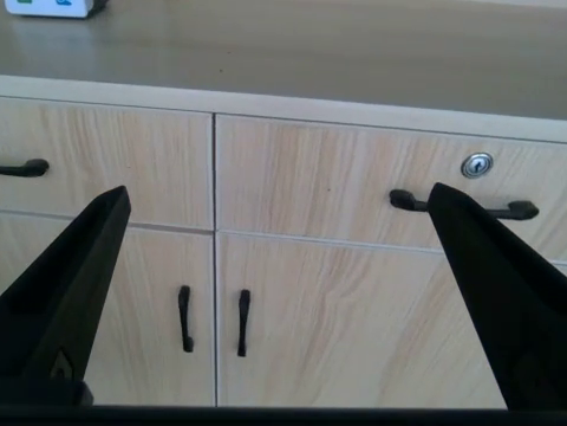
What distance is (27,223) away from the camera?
380mm

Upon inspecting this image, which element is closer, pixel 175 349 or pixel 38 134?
pixel 38 134

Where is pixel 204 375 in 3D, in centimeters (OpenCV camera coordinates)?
(-11.8, 24.2, 56.5)

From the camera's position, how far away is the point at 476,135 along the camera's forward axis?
0.316 metres

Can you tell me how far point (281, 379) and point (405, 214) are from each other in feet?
1.089

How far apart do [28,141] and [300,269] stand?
0.287m

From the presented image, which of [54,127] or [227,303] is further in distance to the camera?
[227,303]

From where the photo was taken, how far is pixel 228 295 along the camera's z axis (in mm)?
446

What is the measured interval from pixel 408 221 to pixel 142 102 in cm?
25.8

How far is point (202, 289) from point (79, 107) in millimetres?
235

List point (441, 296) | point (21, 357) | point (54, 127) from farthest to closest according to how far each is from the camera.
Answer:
1. point (441, 296)
2. point (54, 127)
3. point (21, 357)

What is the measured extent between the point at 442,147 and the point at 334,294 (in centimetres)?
20.4

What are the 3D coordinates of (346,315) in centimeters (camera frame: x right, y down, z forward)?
(7.4, 12.3, 46.9)

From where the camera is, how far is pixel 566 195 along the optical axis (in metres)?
0.349

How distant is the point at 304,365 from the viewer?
21.21 inches

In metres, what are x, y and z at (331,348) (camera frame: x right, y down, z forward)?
(0.061, 0.177, 0.511)

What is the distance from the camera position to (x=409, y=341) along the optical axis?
502mm

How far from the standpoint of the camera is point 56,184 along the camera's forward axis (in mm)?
348

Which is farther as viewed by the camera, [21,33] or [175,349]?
[175,349]

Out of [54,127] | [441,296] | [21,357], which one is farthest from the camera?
[441,296]

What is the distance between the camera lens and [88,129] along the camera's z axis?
31.1 centimetres

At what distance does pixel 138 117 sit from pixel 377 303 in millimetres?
326

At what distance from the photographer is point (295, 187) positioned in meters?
0.344
